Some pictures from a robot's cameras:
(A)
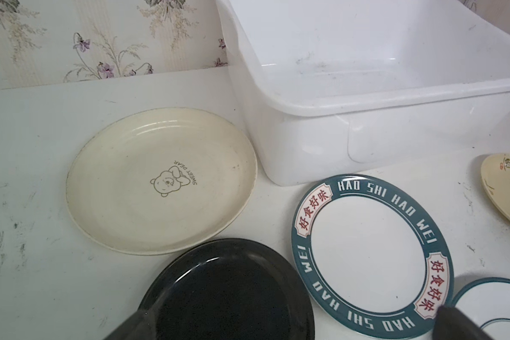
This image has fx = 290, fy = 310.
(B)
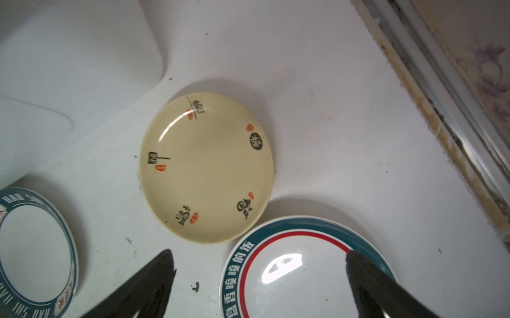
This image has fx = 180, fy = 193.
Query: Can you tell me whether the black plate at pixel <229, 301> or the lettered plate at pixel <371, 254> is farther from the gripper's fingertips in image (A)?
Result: The lettered plate.
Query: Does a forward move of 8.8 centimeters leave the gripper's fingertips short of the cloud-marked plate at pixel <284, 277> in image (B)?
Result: Nope.
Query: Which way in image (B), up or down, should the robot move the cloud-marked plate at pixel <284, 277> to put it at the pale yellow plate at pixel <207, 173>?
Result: Up.
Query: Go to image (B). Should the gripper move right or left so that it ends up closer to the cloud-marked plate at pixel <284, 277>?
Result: Right.
